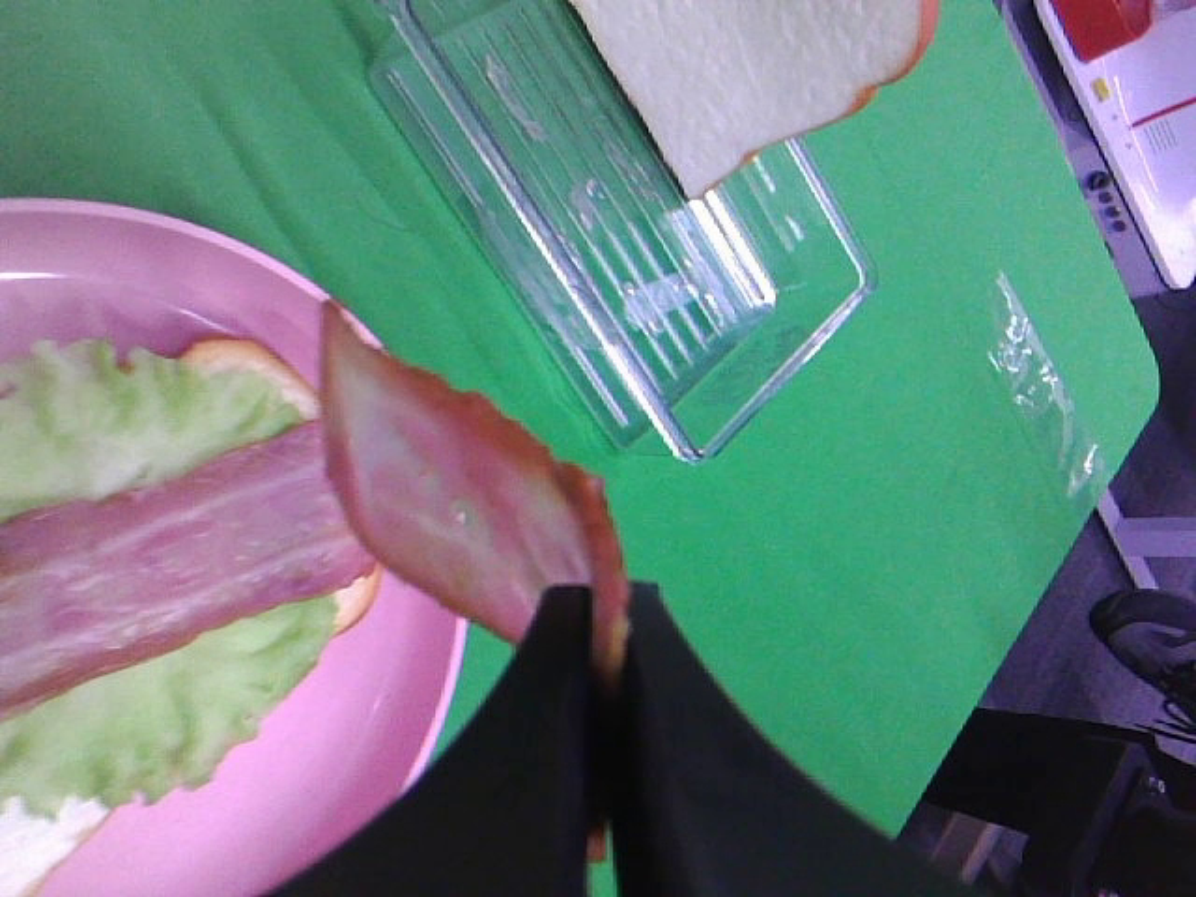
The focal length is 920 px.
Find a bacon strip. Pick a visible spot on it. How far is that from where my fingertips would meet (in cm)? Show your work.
Where the fingertips would meet: pixel (593, 649), depth ≈ 12.1 cm
Bacon strip: pixel (114, 580), depth ≈ 23.3 cm
Ahead = object depth - fingertip depth = 23.3 - 12.1 = 11.2 cm
Right of the fingertips ≈ -12.0 cm
Down from the fingertips ≈ 1.2 cm
Straight-line distance = sqrt(ahead^2 + right^2 + down^2) = sqrt(11.2^2 + (-12.0)^2 + 1.2^2) = 16.5 cm
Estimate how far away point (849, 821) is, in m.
0.068
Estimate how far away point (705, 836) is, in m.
0.066
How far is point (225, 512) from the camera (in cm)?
25.0
